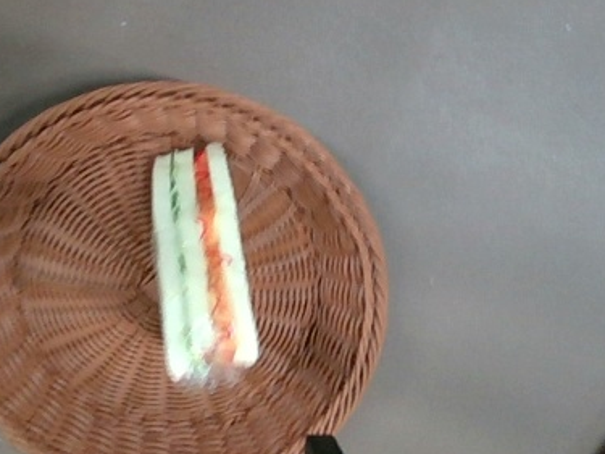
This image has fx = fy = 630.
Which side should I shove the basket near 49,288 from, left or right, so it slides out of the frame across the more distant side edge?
left
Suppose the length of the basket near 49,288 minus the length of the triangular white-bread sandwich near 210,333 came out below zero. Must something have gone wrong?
yes
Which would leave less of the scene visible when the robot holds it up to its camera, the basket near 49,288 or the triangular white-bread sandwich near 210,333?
the basket
